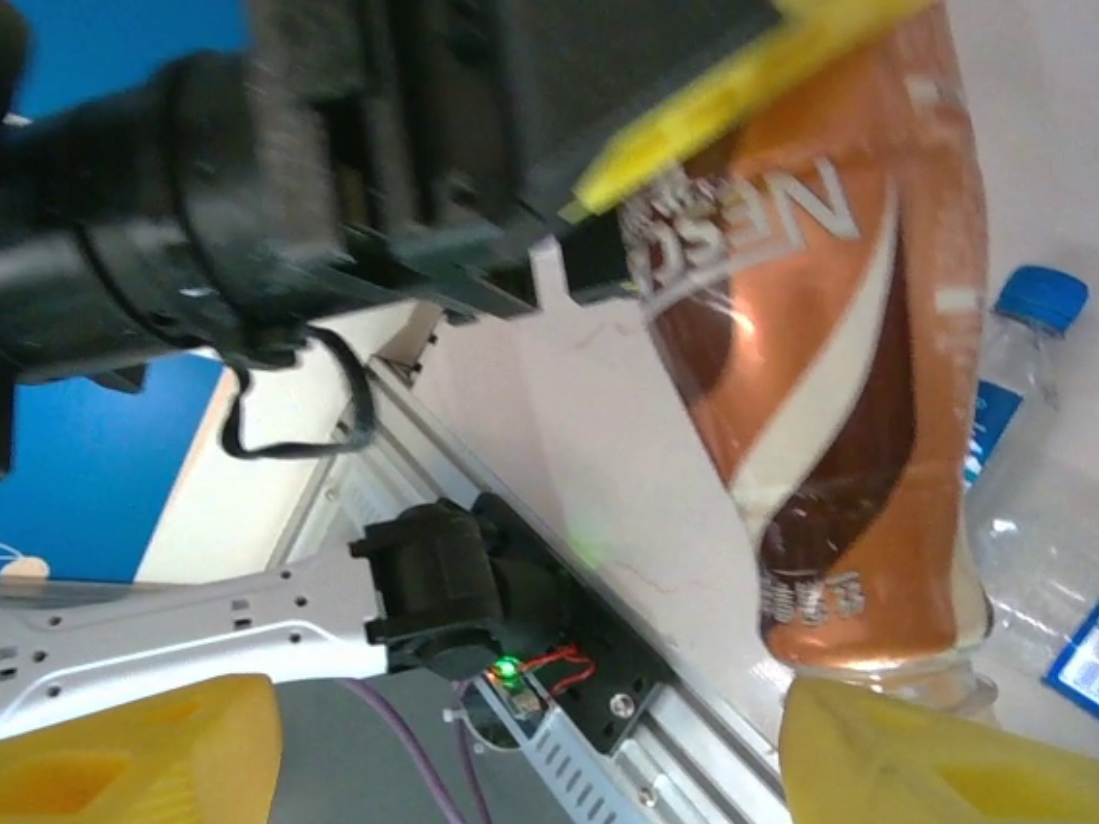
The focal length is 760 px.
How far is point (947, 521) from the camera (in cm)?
11.4
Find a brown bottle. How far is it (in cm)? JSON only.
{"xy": [808, 259], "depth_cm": 10.9}
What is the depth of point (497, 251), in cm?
11.4
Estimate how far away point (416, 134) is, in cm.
10.7
